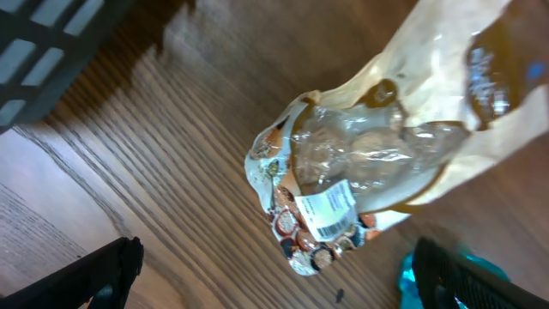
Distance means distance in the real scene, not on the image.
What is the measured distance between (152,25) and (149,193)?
123 mm

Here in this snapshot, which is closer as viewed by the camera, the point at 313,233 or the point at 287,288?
the point at 313,233

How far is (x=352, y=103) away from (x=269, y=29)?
7.9 cm

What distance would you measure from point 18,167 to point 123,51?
0.120 m

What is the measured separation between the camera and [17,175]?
0.681ft

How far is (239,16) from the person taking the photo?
198 mm

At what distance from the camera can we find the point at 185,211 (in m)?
0.217

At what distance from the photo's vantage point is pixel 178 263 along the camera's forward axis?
22.3 cm

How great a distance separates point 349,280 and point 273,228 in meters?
0.088

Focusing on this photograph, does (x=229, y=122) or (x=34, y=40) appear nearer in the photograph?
(x=34, y=40)

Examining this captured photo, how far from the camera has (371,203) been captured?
216 millimetres

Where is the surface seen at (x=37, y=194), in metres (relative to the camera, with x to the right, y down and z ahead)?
(-0.182, 0.030, 0.210)

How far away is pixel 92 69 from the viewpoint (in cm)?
19.9

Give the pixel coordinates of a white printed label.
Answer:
[326, 210]

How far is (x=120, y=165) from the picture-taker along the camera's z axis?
21.0 cm

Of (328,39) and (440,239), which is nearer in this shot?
(328,39)

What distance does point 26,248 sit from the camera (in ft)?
0.708

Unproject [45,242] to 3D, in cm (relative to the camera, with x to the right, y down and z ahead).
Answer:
(-18.1, 6.8, 21.6)
